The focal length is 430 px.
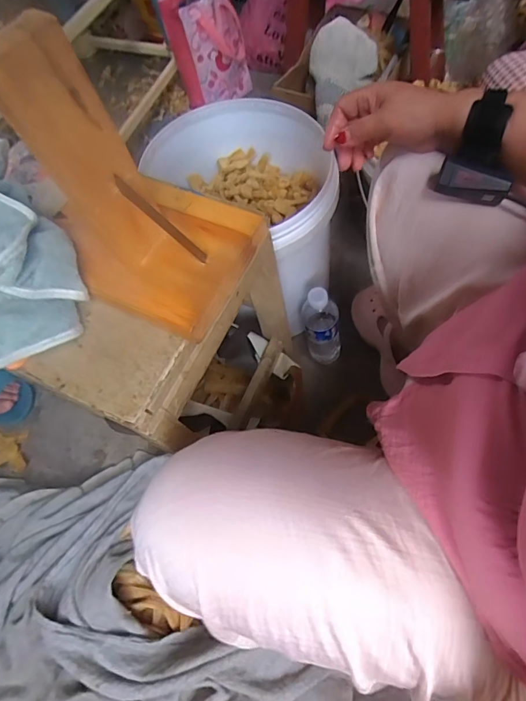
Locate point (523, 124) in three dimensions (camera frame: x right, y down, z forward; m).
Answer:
(0.235, -0.204, 0.340)

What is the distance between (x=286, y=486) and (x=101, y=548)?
1.686 feet

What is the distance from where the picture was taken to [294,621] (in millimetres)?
297

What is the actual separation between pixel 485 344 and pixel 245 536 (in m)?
0.21

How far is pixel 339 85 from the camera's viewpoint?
0.77 m

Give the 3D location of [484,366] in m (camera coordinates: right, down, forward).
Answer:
(0.148, 0.010, 0.265)

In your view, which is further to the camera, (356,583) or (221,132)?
(221,132)

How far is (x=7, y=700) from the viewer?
0.73 m

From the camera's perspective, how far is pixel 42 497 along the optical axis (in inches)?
32.23

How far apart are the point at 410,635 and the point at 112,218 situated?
391 mm

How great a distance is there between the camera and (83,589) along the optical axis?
0.68 meters

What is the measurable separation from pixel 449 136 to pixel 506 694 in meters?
0.47

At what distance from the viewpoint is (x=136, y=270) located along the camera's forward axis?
1.363ft

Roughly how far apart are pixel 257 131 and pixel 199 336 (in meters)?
0.50

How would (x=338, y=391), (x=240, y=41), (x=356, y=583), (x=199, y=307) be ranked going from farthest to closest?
(x=240, y=41) → (x=338, y=391) → (x=199, y=307) → (x=356, y=583)

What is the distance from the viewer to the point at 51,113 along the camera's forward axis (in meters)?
0.29

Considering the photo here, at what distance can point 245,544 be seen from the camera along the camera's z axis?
11.72 inches

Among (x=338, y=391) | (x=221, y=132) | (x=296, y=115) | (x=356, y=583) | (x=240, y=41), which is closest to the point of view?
(x=356, y=583)

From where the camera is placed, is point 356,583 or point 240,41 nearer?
point 356,583

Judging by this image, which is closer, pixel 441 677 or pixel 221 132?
pixel 441 677

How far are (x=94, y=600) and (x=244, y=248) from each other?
0.56 meters

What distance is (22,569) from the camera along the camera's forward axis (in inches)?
29.61

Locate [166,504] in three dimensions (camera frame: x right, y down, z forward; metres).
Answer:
(-0.062, 0.104, 0.314)
